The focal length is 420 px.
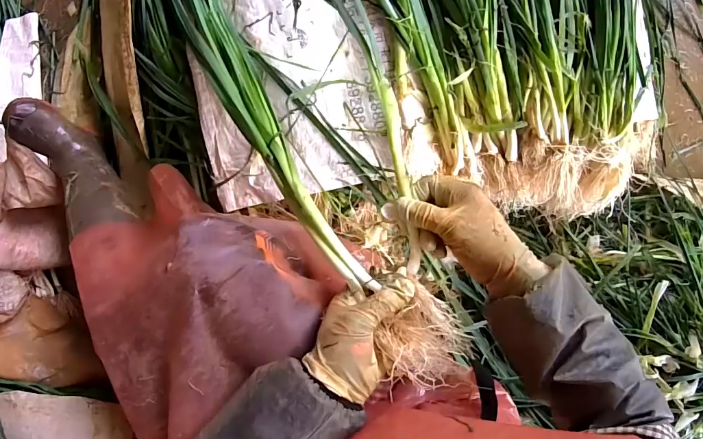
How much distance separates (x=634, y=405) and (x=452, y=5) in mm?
549

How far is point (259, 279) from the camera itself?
0.371 m

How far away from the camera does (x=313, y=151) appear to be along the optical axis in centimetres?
57.4

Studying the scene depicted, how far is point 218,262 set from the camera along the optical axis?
0.366m

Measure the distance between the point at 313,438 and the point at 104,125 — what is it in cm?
71.3

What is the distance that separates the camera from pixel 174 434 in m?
0.346

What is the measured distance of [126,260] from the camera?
0.452 m

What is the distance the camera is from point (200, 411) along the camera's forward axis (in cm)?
34.9

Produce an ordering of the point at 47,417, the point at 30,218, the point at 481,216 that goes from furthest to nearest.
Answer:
the point at 30,218
the point at 47,417
the point at 481,216

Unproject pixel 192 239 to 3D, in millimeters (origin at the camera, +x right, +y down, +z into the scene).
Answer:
(-147, 18, 370)

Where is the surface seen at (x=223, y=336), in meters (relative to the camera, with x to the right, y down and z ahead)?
(-0.117, 0.107, 0.364)

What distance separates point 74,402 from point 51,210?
0.374 meters

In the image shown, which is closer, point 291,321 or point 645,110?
point 291,321

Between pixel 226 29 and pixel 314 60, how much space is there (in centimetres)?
13.1

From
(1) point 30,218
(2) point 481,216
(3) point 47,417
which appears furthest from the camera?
(1) point 30,218

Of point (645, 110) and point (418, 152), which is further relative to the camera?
point (645, 110)

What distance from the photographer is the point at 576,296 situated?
32.9 cm

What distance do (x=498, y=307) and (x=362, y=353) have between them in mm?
124

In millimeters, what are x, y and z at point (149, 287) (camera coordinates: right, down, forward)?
(-191, 65, 365)

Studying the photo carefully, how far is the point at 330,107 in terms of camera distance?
1.867ft

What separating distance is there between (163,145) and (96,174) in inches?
4.81

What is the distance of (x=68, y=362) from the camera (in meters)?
0.671
